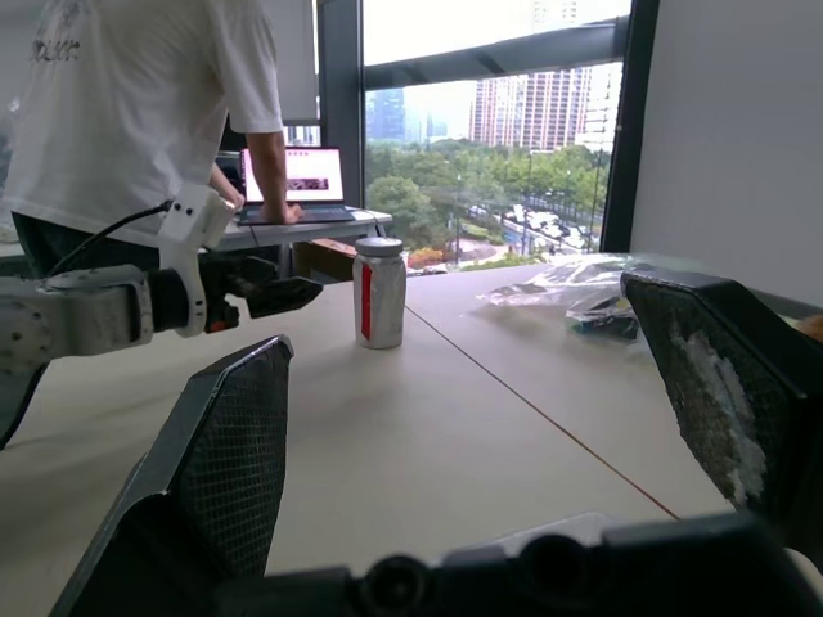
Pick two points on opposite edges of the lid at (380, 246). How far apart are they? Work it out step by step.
Real size ≈ 4.8 cm
Opposite edges: (355, 246), (403, 246)
Size in the image = 403 − 355 = 48 px
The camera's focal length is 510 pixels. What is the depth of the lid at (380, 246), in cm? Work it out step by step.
Depth = focal length × real size ÷ size in the image = 510 × 4.8 ÷ 48 = 51.0 cm
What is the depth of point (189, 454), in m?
0.064
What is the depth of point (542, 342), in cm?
55.1
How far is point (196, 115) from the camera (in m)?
0.962
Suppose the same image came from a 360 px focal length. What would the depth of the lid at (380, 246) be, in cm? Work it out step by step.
Depth = focal length × real size ÷ size in the image = 360 × 4.8 ÷ 48 = 36.0 cm
